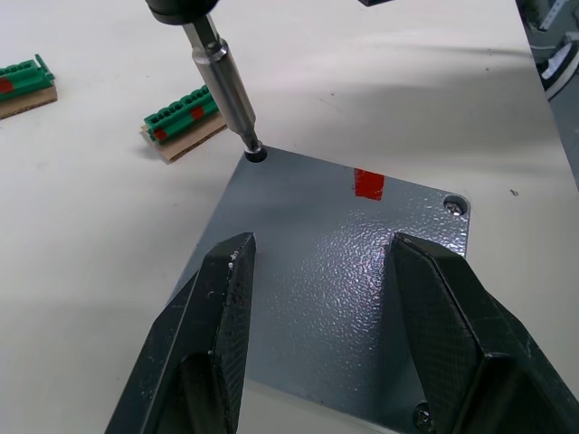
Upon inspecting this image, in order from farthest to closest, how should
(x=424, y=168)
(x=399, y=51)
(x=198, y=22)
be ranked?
(x=399, y=51), (x=424, y=168), (x=198, y=22)

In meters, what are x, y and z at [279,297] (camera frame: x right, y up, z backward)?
(-0.003, -0.021, -0.094)

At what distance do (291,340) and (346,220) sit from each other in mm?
36

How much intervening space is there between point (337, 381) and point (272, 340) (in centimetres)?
2.0

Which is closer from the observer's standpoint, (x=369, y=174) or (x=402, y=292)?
(x=402, y=292)

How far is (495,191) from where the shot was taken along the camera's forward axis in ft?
0.587

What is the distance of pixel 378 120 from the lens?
20.5cm

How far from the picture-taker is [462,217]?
4.34 inches

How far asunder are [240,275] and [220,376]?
0.023 meters

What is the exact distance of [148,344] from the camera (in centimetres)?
6.0

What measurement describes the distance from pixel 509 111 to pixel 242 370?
8.57 inches

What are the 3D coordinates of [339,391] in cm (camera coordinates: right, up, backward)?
(1.3, -4.4, -9.0)

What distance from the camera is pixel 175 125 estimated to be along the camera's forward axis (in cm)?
18.7

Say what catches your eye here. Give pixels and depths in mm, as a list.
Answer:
- lid (336, 263): 97 mm

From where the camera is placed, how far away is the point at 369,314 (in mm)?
91

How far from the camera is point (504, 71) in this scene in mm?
229

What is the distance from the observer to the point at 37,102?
208mm

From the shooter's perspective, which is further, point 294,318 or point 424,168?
point 424,168
